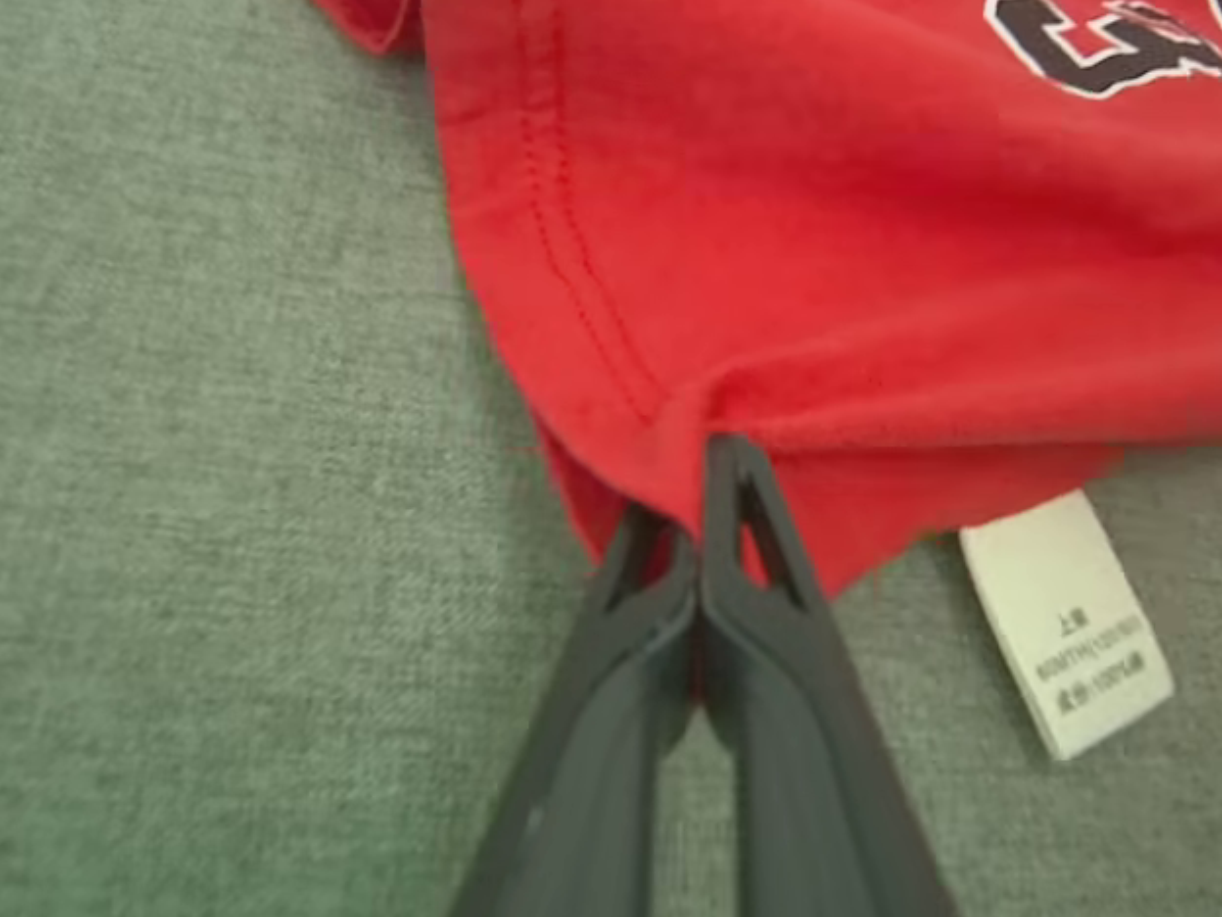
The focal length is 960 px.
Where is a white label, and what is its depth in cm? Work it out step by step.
Location: (1064, 612)
Edges: (1018, 514), (1118, 729)
Span in the image = √((1118 - 1018)² + (729 - 514)²) = 237 px
Actual span ≈ 3.1 cm
Depth = focal length · actual span / span in the image = 960 · 3.1 / 237 = 12.6 cm
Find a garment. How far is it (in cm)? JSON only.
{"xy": [1011, 157], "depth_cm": 16.5}
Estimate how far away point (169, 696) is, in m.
0.097
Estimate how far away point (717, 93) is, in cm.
15.5
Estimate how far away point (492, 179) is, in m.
0.145
